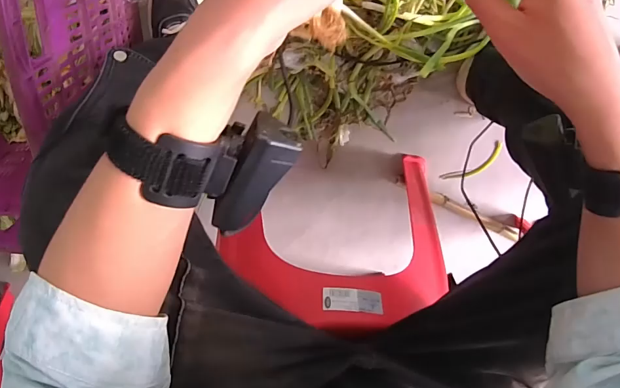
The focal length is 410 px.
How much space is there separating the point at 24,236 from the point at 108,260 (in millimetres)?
138

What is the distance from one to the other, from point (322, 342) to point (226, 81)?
0.309 metres

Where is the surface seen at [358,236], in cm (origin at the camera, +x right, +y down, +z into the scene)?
(11.6, 10.1, 96.4)

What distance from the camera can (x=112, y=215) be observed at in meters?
0.182

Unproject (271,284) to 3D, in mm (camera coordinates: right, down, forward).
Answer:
(-48, 115, 504)

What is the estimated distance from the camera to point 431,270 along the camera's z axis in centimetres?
59.5

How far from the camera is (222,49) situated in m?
0.167

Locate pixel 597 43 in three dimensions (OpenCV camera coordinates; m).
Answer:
(0.163, -0.085, 0.175)

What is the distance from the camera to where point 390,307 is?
0.489 metres

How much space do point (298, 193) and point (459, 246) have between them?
15.35 inches

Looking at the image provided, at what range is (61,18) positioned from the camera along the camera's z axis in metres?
0.415

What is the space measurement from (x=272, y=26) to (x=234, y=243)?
18.62 inches

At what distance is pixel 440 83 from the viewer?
0.751 meters

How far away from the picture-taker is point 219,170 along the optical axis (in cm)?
21.7

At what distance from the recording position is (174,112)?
17.4 centimetres

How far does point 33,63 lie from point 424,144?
0.728 metres

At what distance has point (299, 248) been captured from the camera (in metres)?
0.972
